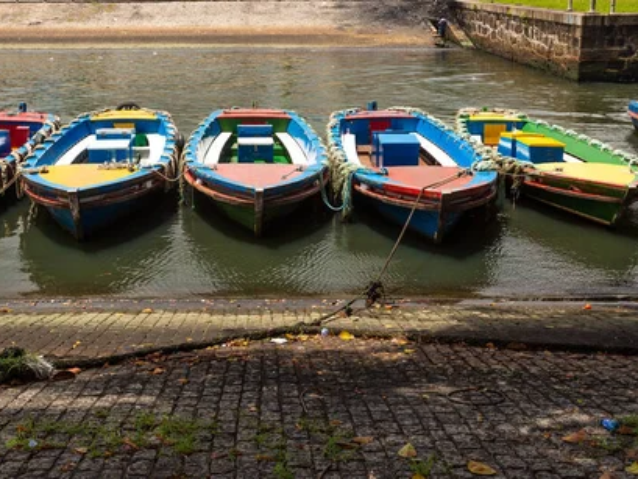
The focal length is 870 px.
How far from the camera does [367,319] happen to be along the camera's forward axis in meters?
11.6

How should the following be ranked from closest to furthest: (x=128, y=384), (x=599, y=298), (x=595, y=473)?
(x=595, y=473), (x=128, y=384), (x=599, y=298)

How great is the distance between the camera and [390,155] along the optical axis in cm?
1849

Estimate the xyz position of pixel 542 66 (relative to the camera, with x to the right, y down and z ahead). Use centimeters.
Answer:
(1059, -825, 4225)

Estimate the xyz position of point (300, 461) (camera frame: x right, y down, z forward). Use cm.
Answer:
(-13, 152, 599)

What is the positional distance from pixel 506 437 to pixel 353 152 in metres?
14.1

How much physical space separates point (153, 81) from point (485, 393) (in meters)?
32.5

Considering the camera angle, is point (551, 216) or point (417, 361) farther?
point (551, 216)

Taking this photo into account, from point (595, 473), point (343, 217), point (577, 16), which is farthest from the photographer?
point (577, 16)

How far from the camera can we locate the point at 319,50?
48.8 metres

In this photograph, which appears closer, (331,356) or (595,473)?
(595,473)

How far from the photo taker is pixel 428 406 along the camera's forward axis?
280 inches

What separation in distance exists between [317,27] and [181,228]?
3770 cm

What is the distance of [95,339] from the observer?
1014 centimetres

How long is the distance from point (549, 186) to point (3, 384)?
42.5 feet

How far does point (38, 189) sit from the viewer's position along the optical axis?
16271 mm

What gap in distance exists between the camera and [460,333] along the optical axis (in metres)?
10.1

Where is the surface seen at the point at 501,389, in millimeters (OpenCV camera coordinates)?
(1572, 1294, 7639)

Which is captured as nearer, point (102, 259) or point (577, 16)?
point (102, 259)

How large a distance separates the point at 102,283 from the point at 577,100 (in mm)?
24920

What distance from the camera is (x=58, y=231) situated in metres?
17.0

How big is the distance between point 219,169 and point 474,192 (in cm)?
505

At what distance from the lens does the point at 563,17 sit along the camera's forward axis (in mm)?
39221
